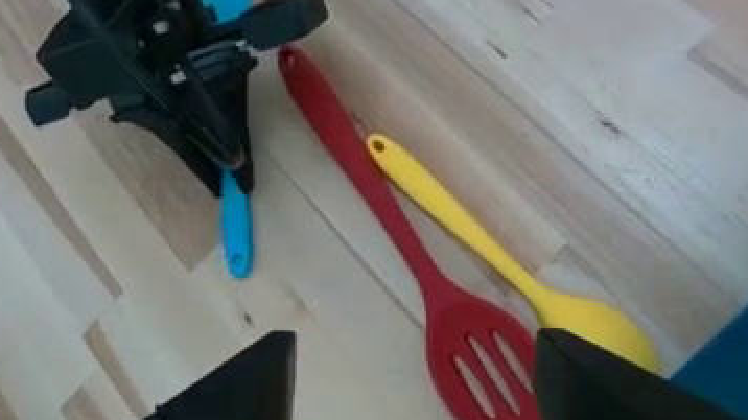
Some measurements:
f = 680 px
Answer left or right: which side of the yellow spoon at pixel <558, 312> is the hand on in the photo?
left
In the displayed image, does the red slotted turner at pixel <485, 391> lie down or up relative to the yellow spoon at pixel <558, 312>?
down
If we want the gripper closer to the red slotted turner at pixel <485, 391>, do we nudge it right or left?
right
